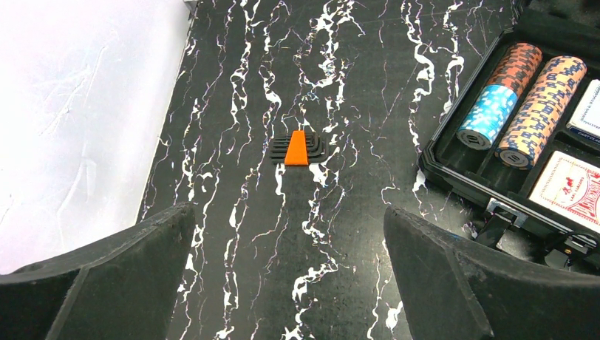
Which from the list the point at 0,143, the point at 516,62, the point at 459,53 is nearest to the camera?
the point at 0,143

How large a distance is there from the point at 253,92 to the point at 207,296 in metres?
0.299

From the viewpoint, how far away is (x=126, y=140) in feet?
1.553

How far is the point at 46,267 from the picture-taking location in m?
0.073

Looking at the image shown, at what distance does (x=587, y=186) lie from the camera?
1.074 feet

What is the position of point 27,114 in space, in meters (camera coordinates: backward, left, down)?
(-0.340, 0.299, -0.060)

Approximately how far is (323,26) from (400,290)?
47.8cm

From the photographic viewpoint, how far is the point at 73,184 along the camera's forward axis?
39.4 cm

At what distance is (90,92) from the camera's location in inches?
16.36

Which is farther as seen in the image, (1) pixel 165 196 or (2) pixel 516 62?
(1) pixel 165 196

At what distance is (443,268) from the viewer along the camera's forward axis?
3.64 inches

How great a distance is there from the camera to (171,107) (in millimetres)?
515

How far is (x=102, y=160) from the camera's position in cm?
43.6

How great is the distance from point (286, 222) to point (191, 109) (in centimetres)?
24.8

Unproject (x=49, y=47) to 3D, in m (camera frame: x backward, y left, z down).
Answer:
(-0.361, 0.292, -0.142)

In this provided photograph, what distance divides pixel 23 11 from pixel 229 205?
12.27 inches

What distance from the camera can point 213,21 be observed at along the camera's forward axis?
572mm

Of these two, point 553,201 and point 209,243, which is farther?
point 209,243

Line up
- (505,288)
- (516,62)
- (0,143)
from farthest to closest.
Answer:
(516,62) > (0,143) > (505,288)

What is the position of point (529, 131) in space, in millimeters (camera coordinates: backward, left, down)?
(-343, -245, -41)

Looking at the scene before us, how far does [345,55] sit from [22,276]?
1.579 feet

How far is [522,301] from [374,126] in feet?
1.265

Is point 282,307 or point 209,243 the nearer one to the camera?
point 282,307
